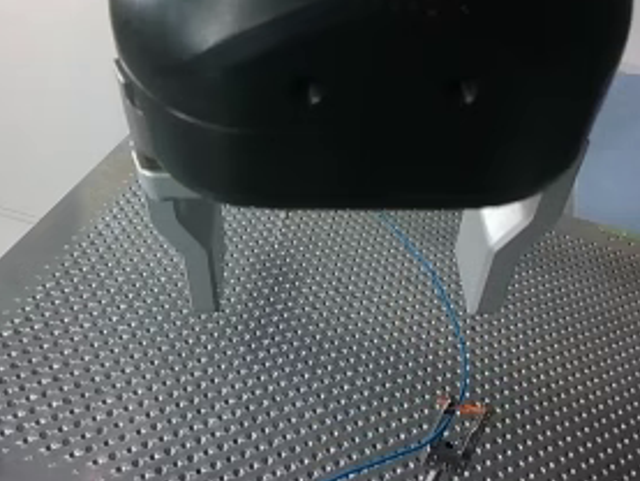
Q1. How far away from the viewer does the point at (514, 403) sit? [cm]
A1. 71.0 cm

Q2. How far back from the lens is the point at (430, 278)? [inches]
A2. 34.0 in

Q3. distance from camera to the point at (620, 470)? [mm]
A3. 666 mm

